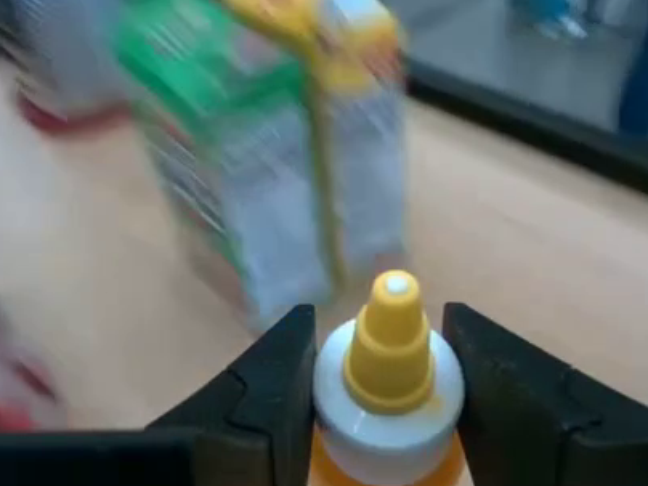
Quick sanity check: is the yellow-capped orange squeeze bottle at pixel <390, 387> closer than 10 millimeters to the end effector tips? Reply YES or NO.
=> NO
